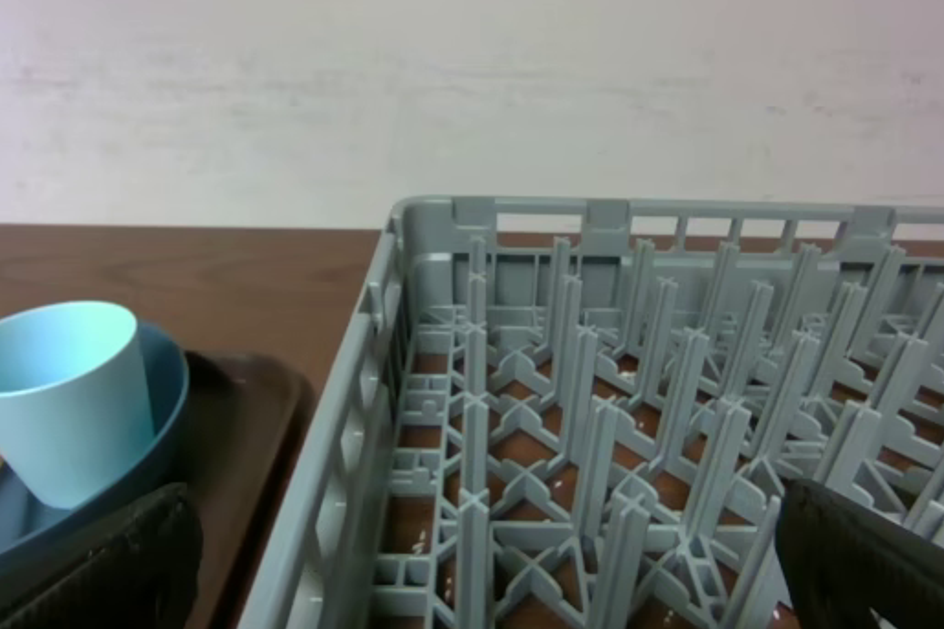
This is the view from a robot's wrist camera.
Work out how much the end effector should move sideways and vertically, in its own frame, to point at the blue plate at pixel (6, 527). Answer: 22.7 centimeters left, then 14.0 centimeters down
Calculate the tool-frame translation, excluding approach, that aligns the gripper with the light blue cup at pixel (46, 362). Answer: 21.7 centimeters left, then 7.3 centimeters down
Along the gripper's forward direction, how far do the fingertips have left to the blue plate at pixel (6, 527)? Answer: approx. 14.3 centimeters
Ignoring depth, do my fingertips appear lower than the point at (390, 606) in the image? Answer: no
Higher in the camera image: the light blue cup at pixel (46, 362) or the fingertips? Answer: the light blue cup at pixel (46, 362)
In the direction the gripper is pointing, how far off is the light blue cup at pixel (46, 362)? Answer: approx. 18.8 centimeters
